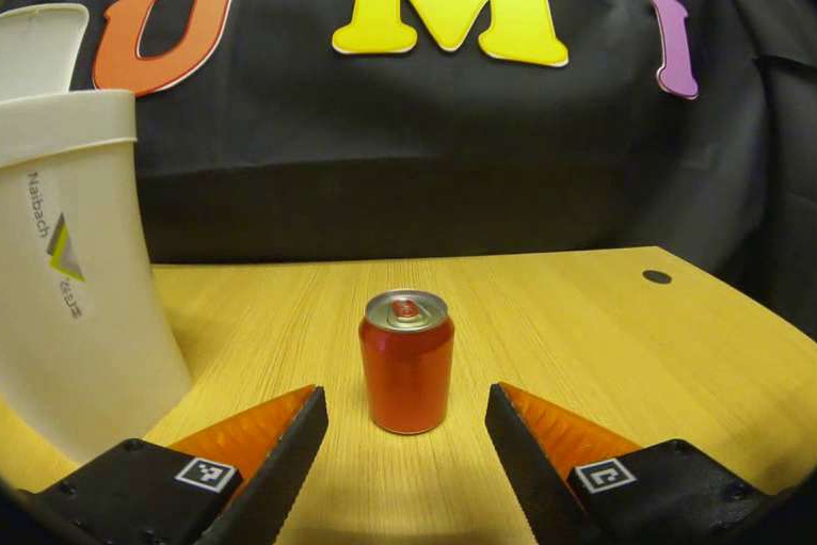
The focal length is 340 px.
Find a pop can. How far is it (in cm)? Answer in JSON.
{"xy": [405, 362], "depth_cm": 19.3}
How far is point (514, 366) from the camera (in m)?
0.30
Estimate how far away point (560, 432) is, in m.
0.10
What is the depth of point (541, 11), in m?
0.36
